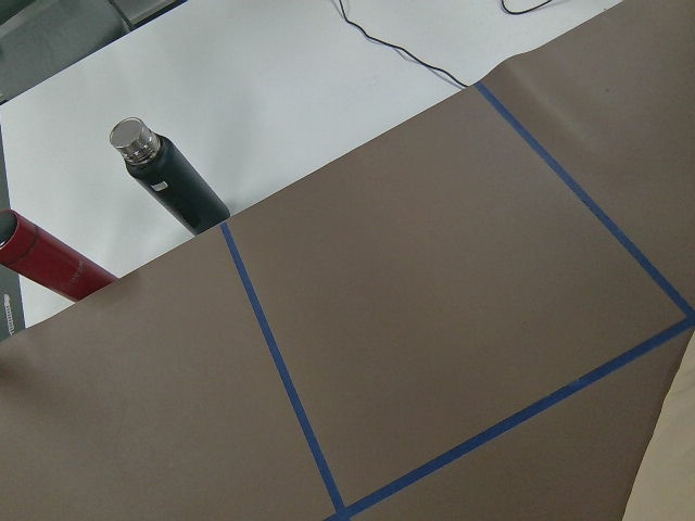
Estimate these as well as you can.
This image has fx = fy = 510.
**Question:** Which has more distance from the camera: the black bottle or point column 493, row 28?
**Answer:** Point column 493, row 28.

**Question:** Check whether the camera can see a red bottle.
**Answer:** Yes.

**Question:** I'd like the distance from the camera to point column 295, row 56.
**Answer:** 37.6 in.

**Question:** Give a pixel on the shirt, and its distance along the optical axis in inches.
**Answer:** I can't see the shirt here.

